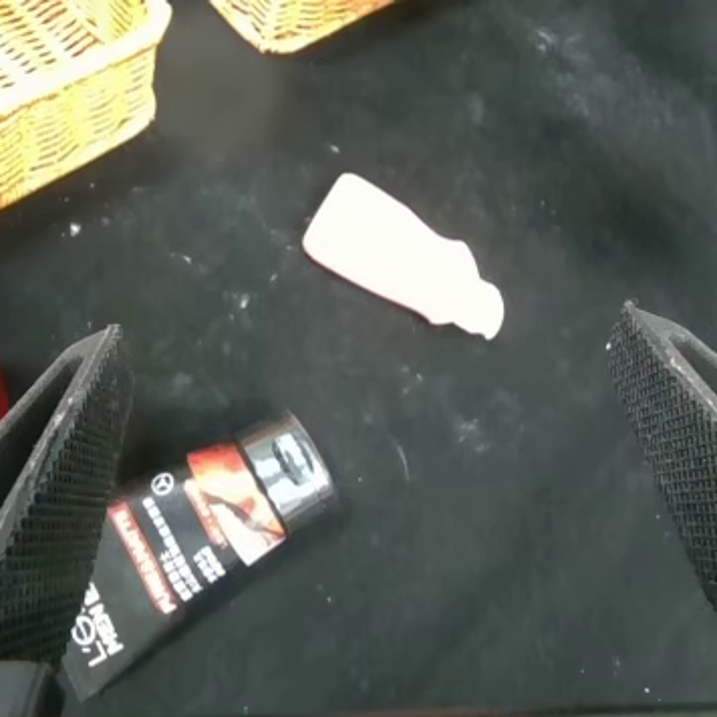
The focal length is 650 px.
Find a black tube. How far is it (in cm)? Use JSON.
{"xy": [206, 514], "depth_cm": 25.8}
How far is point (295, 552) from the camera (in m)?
0.30
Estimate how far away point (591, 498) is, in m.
0.35
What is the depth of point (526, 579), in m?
0.33
